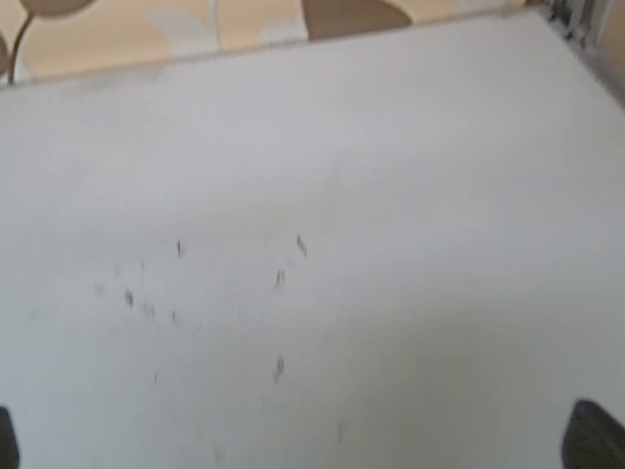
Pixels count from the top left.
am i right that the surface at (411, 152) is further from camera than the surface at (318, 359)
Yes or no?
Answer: yes
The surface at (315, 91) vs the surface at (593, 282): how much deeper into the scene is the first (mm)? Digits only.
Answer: 107
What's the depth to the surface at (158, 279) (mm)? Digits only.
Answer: 294
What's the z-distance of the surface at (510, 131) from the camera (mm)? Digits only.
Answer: 350
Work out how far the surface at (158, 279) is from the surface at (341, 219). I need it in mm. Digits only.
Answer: 107
